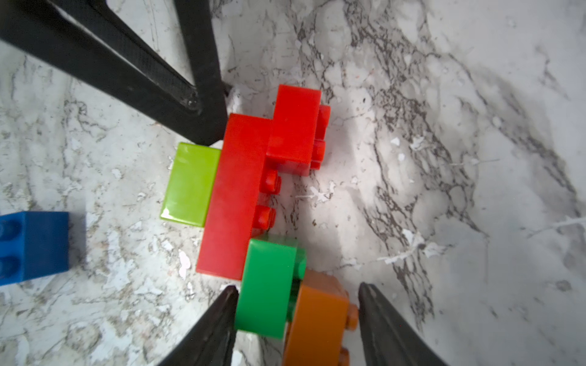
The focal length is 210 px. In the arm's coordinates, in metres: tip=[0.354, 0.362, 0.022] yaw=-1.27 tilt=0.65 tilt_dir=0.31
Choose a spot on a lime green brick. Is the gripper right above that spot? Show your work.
Lime green brick: pixel (186, 203)
Where the gripper would land: (295, 298)
Gap right in the image ≈ -0.046 m
Gap up in the image ≈ 0.040 m
Image right, in the arm's axes = (cos(yaw), sin(yaw)) = (cos(-1.27), sin(-1.27)) = (0.296, -0.955)
Image up, in the arm's axes = (-sin(yaw), cos(yaw)) = (0.955, 0.296)
Move = gap right × image right + gap up × image up = -0.046 × (0.296, -0.955) + 0.040 × (0.955, 0.296) = (0.025, 0.056) m
New position = tip + move = (0.354, 0.362) + (0.025, 0.056) = (0.379, 0.418) m
Distance to move = √(0.025² + 0.056²) = 0.061 m
Lined up (within 0.02 m)? 0.061 ≥ 0.02, so no
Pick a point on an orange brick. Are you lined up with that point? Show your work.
Orange brick: pixel (326, 314)
Where the gripper would land: (295, 298)
Gap right in the image ≈ 0.011 m
Gap up in the image ≈ 0.003 m
Image right, in the arm's axes = (cos(yaw), sin(yaw)) = (cos(-1.27), sin(-1.27)) = (0.296, -0.955)
Image up, in the arm's axes = (-sin(yaw), cos(yaw)) = (0.955, 0.296)
Move = gap right × image right + gap up × image up = 0.011 × (0.296, -0.955) + 0.003 × (0.955, 0.296) = (0.006, -0.010) m
New position = tip + move = (0.354, 0.362) + (0.006, -0.010) = (0.360, 0.352) m
Distance to move = √(0.006² + (-0.010)²) = 0.012 m
Lined up (within 0.02 m)? 0.012 < 0.02, so yes
